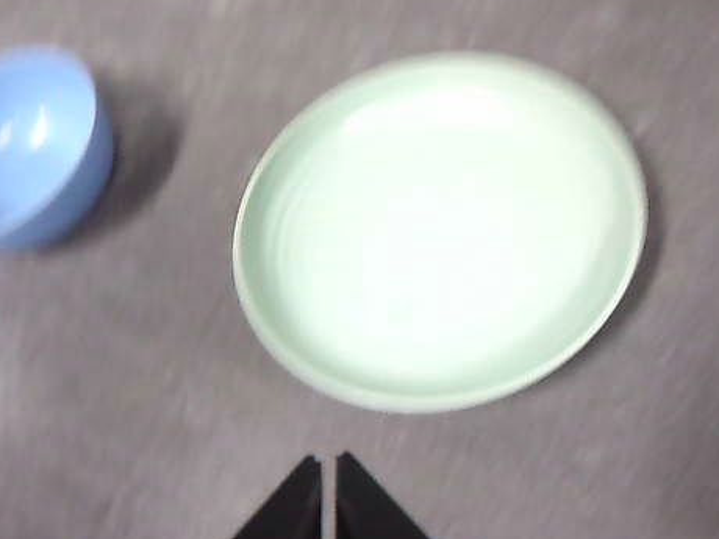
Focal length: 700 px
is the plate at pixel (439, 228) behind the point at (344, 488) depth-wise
Yes
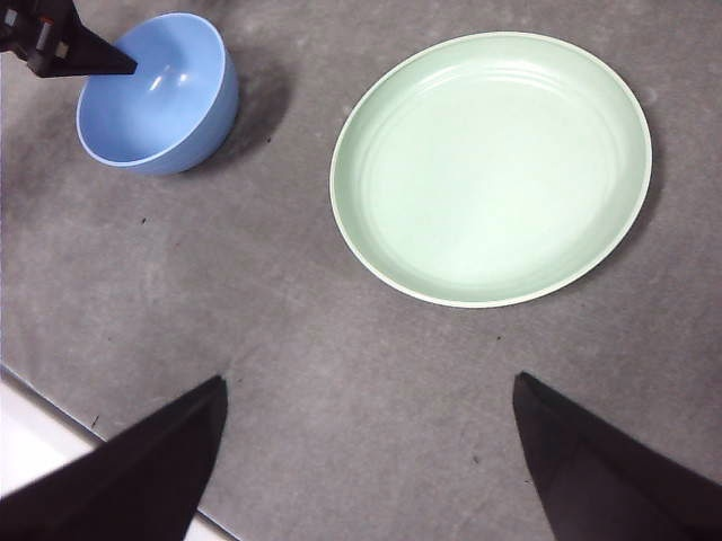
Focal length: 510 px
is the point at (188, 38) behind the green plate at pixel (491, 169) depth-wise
Yes
